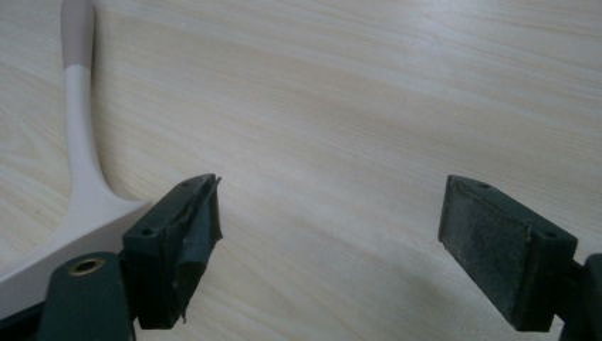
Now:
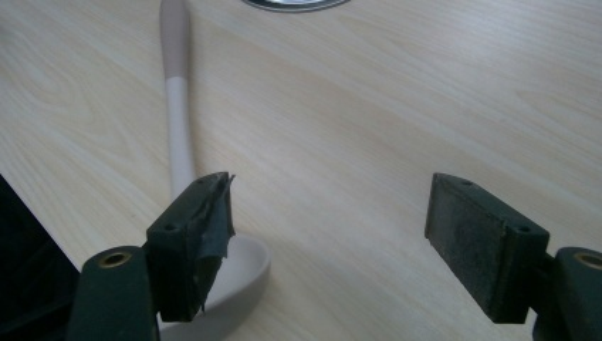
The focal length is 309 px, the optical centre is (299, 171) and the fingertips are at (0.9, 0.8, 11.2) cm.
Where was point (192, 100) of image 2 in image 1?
[95, 88]
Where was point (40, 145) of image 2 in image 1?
out of view
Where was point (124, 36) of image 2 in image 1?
[29, 41]
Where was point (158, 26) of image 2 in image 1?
[60, 25]
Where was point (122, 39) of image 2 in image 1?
[27, 44]
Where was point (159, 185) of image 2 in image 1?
[66, 177]
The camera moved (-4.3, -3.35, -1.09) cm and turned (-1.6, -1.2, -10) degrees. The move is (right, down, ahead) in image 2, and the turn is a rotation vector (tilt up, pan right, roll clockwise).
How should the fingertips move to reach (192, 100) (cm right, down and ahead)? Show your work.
In image 1: (95, 88)
Lens distortion: small
Corrected for the turn = (95, 88) rotated by (1.6, 1.2, 10) degrees = (120, 46)
Shift in x = 120 - 192 = -72 px
Pixels from centre = 120 - 299 = -179 px
Depth = (focal length * move right - pixels from centre * move ahead) / shift = (309 * (-4.3) - (-179) * (-1.09)) / (-72) = (-1328.7 - 195.11) / (-72) = -1523.81 / (-72) = 21.2 cm
Right of the camera = (x - centre x) * depth / focal length = (192 - 299) * 21.2 / 309 = -7.3 cm
Down from the camera = (y - centre y) * depth / focal length = (100 - 171) * 21.2 / 309 = -4.9 cm
From the fingertips = (right, down, depth) - fingertips = (-7.3, -4.9, 21.2) - (0.9, 0.8, 11.2) = (-8.2, -5.7, 10.0) cm
Between the fingers? no
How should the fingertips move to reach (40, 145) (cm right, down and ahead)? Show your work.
In image 1: out of view, so can't triangulate
Depth ~ 21.4 cm
Right of the camera ~ -18.2 cm
Down from the camera ~ -1.8 cm
From the fingertips = (right, down, depth) - fingertips = (-18.2, -1.8, 21.4) - (0.9, 0.8, 11.2) = (-19.1, -2.6, 10.2) cm
Between the fingers? no
